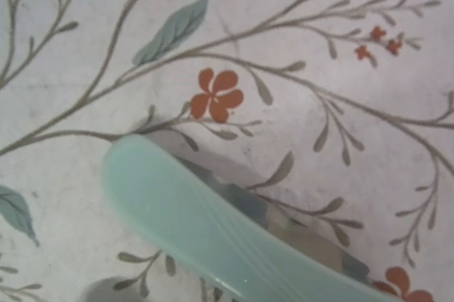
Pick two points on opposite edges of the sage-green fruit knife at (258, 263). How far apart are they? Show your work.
True size ≈ 2.6 cm
Edge pixels: (236, 298), (289, 218)
Size in pixels = √((289 - 236)² + (298 - 218)²) = 96 px
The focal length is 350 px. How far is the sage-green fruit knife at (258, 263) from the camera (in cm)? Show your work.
Depth = focal length · true size / size in pixels = 350 · 2.6 / 96 = 9.5 cm
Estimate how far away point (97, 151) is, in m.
0.11
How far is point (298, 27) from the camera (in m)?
0.10
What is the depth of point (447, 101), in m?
0.10
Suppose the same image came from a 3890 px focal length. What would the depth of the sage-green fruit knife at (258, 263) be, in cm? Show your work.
Depth = focal length · true size / size in pixels = 3890 · 2.6 / 96 = 105.4 cm
